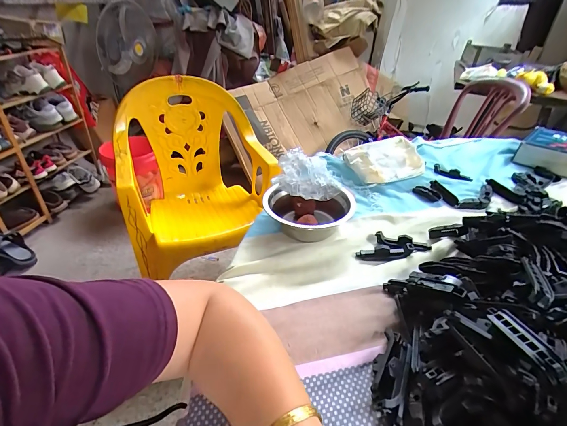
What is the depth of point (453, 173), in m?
0.620
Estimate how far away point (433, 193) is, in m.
0.555
